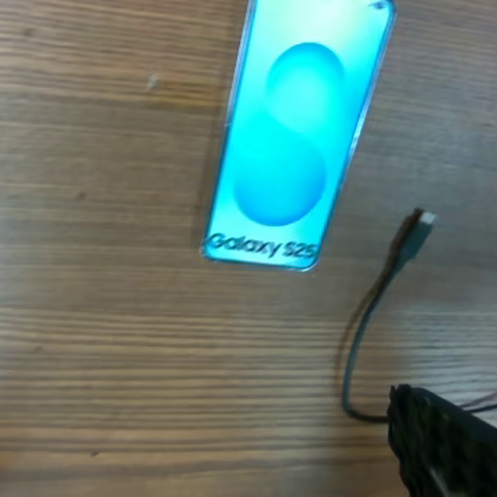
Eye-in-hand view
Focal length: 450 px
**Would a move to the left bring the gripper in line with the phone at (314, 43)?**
nope

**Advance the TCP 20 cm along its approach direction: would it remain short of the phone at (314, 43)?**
nope

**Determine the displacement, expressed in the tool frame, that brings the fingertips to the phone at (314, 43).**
right by 6.0 cm, up by 6.7 cm and forward by 16.6 cm

